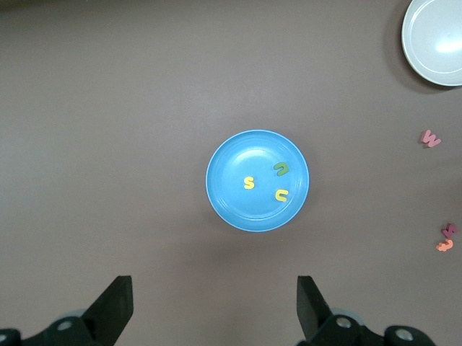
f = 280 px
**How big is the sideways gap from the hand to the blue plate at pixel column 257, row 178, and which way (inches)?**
right 2.2in

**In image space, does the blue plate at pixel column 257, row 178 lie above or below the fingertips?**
above

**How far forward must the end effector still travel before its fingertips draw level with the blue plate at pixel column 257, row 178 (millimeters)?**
390mm

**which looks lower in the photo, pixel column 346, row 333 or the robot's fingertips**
pixel column 346, row 333

